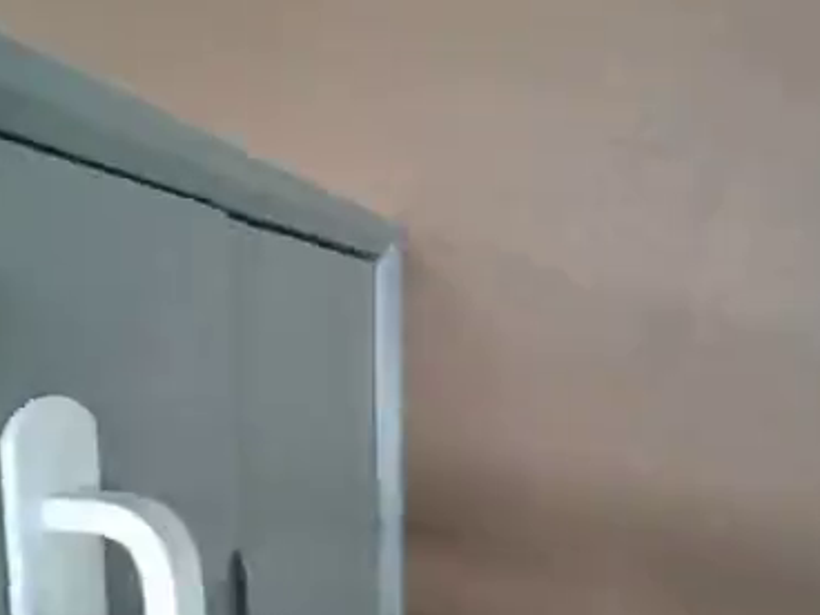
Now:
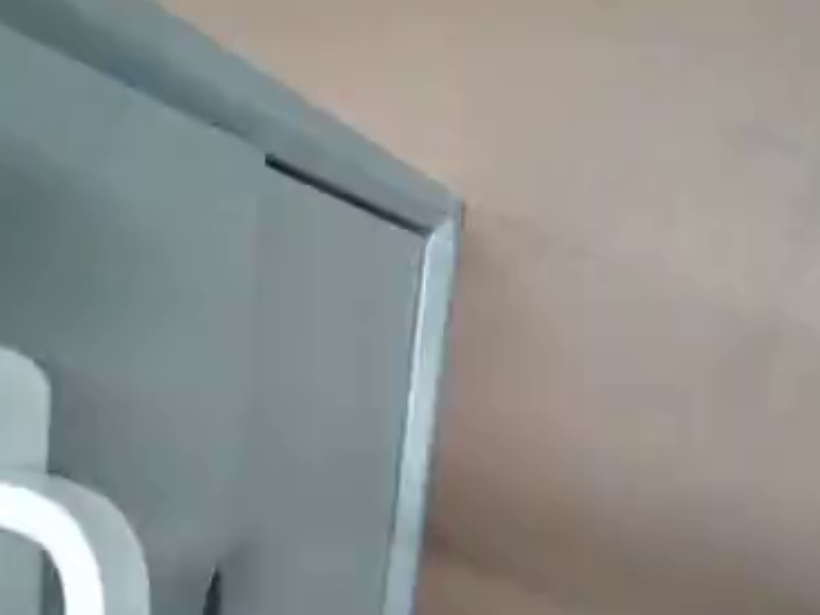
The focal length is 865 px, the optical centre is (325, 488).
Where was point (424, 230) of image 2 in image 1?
[373, 257]
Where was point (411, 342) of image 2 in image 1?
[371, 356]
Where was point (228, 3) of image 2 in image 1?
[167, 74]
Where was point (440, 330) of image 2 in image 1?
[394, 343]
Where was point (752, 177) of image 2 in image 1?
[643, 183]
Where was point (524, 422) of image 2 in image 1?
[478, 414]
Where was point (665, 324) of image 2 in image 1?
[587, 315]
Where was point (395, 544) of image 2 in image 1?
[379, 536]
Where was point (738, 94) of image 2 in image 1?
[622, 115]
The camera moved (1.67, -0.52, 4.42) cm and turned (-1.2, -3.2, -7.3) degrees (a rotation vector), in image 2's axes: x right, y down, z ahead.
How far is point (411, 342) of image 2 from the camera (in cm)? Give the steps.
Same point in image 1: (371, 356)
Lens distortion: small
Without the rotation = (371, 356) rotated by (1.2, 3.2, 7.3) degrees = (437, 347)
Parallax in x = 437 − 411 = 26 px
Pixels from centre = 437 − 325 = 112 px
Depth = (focal length × move right − pixels from centre × move ahead) / parallax = (865 × 1.67 − 112 × 4.42) / 26 = (1444.55 − 495.04) / 26 = 949.51 / 26 = 36.5 cm
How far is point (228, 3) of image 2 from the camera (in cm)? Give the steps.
Same point in image 1: (167, 74)
Lens distortion: small
Without the rotation = (167, 74) rotated by (1.2, 3.2, 7.3) degrees = (270, 41)
Parallax in x = 270 − 228 = 42 px
Pixels from centre = 270 − 325 = -55 px
Depth = (focal length × move right − pixels from centre × move ahead) / parallax = (865 × 1.67 − (-55) × 4.42) / 42 = (1444.55 − (-243.1)) / 42 = 1687.65 / 42 = 40.2 cm
